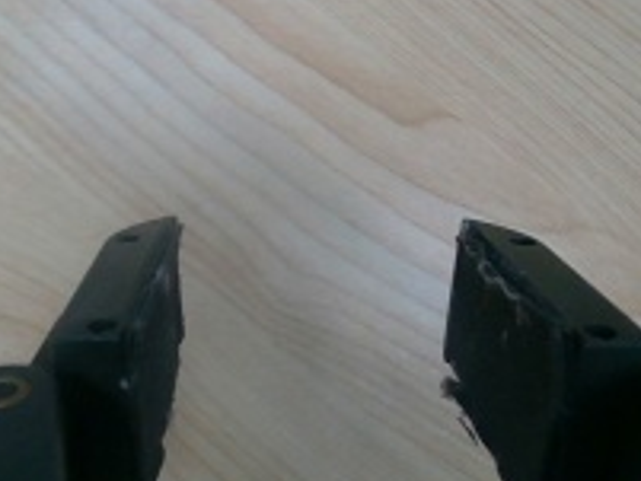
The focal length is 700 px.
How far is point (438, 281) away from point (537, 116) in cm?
6.3

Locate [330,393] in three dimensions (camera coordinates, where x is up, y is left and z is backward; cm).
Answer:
(-3.9, -0.2, -17.7)

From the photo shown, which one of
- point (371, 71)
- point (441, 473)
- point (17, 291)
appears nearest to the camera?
point (17, 291)

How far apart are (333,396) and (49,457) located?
0.12 meters

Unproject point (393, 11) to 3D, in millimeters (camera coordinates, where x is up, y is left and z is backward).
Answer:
(68, -21, -210)

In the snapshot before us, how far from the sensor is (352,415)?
178 millimetres

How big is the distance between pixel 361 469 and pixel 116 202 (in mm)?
92

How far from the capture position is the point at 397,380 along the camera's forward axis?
0.604 ft

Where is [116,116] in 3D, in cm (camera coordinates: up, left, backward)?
(3.2, 5.3, -17.6)

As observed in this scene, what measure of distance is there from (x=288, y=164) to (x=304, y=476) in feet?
0.27

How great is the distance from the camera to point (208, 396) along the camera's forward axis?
16.8cm

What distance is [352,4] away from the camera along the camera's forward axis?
0.675 ft

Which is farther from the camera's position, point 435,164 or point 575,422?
point 435,164

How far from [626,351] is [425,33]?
6.10 inches

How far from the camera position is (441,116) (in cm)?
20.6

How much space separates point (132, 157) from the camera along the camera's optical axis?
0.574 feet

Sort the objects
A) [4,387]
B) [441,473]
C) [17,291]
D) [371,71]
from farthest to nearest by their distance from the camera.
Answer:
[371,71], [441,473], [17,291], [4,387]

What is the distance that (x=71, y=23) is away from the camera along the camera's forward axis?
17.8 centimetres

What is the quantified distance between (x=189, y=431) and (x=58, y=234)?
0.06m

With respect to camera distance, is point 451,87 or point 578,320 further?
point 451,87

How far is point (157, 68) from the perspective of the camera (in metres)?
0.18

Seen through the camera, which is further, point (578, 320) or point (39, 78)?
point (39, 78)

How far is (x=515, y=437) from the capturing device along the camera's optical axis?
0.282 feet
